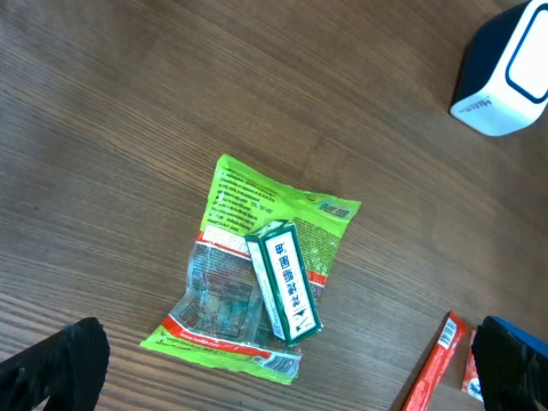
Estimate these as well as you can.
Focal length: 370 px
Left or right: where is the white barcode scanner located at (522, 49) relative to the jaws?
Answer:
right
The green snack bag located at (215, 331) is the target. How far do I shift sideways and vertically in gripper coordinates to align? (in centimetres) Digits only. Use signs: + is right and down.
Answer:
(-5.8, 13.5)
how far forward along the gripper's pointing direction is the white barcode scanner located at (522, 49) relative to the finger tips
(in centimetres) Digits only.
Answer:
33.3
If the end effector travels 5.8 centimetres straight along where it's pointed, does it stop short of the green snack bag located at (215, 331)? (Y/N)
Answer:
Y.
